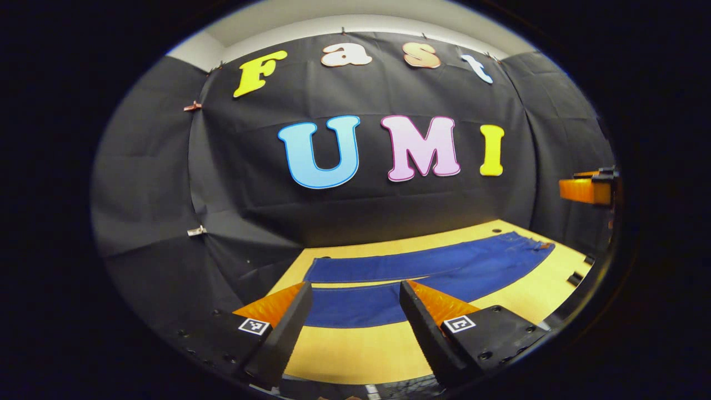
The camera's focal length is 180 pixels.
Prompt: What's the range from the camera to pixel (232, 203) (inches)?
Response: About 28.3 in from the camera.

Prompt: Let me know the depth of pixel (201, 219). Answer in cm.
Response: It's about 62.1 cm away.

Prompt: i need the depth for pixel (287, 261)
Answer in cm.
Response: Close to 86.7 cm.

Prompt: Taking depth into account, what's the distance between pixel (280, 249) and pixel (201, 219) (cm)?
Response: Around 45.3 cm.

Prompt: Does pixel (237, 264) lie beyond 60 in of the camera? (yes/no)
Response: No.

